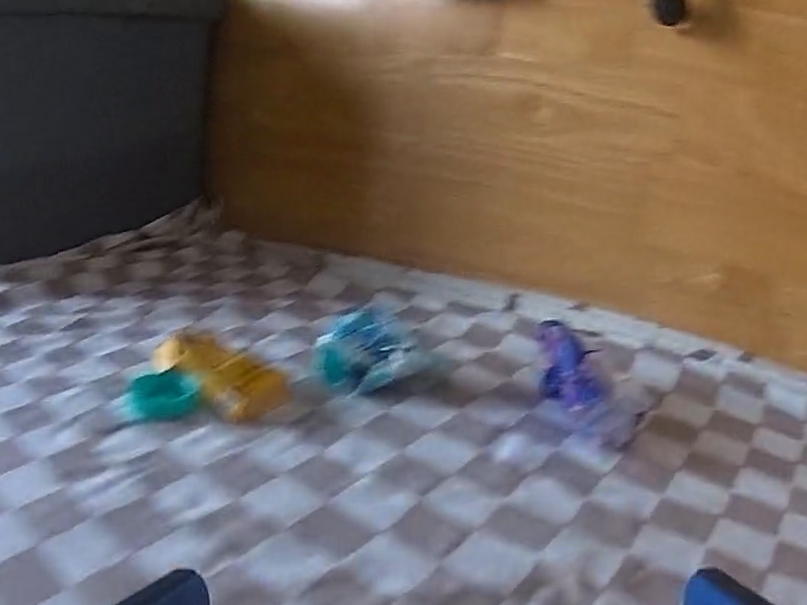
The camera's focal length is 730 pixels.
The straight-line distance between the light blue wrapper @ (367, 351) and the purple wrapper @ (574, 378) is 0.151 m.
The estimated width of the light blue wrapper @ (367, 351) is 0.075 m.
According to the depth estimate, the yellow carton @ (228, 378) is 0.480 m from the camera.
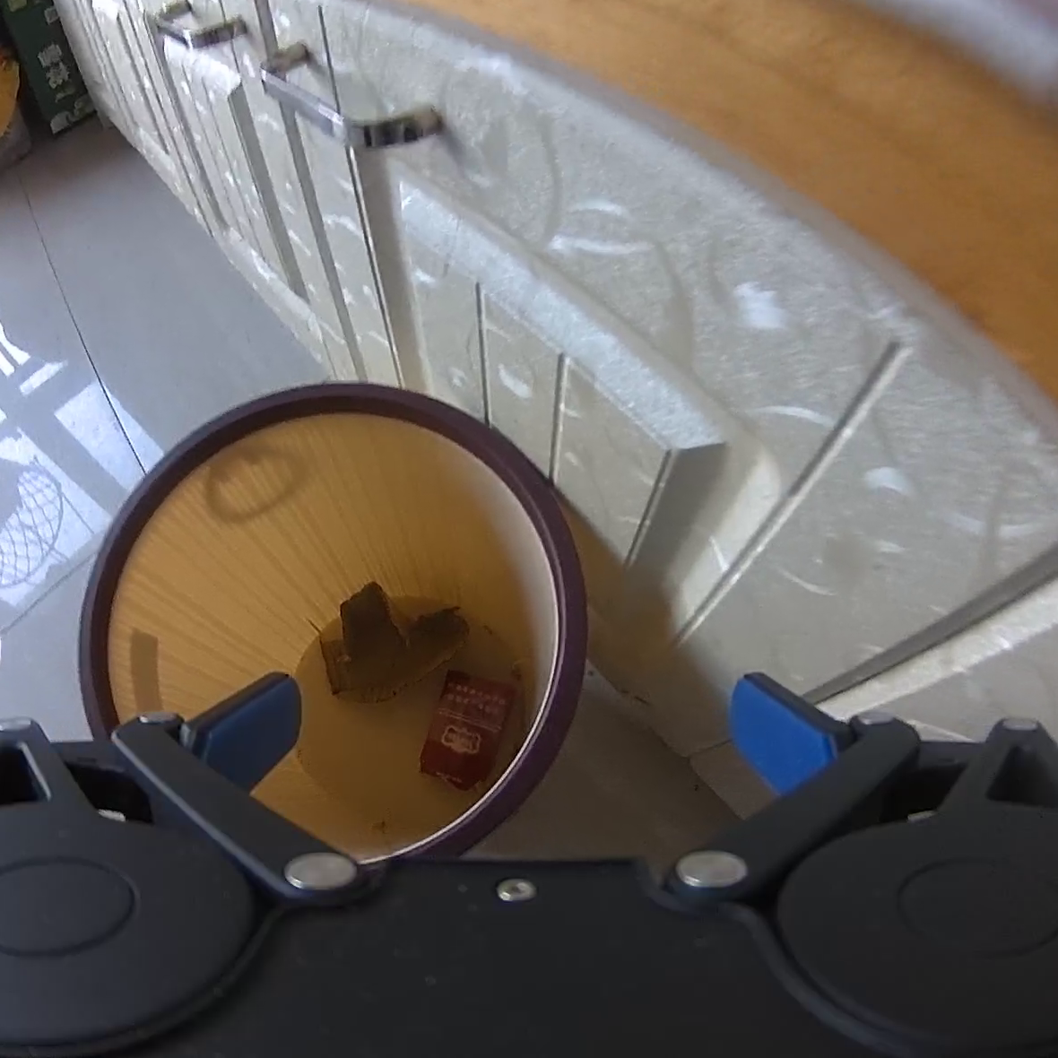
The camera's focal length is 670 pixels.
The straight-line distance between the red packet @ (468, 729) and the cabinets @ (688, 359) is 0.374 m.
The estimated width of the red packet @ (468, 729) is 0.055 m.
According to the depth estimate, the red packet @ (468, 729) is 0.478 m from the camera.
